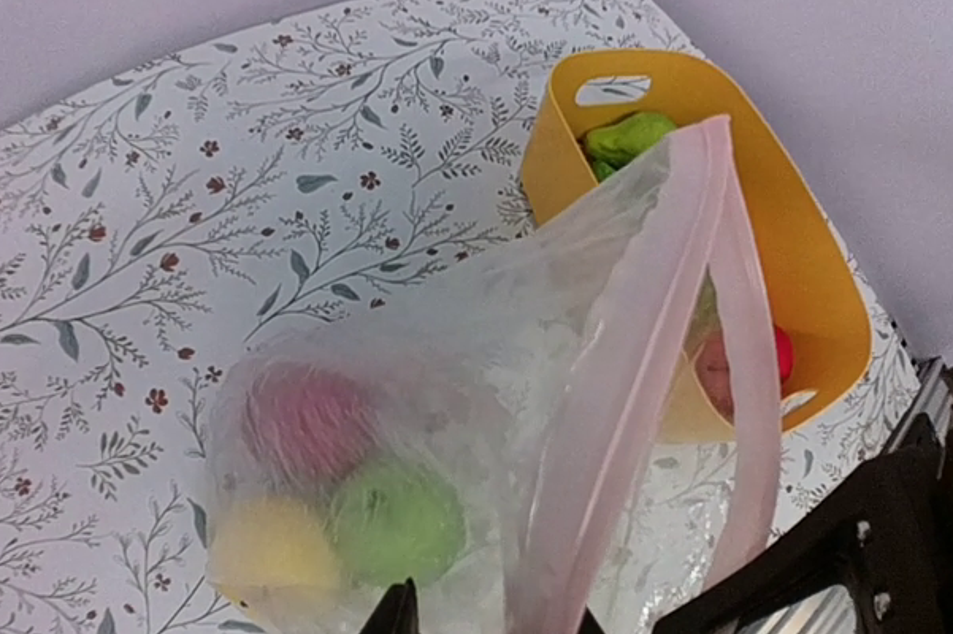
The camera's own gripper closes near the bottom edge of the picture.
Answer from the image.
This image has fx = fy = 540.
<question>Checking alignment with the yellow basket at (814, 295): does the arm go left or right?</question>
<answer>right</answer>
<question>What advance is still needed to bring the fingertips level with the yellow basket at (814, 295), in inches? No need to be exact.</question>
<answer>~13 inches</answer>
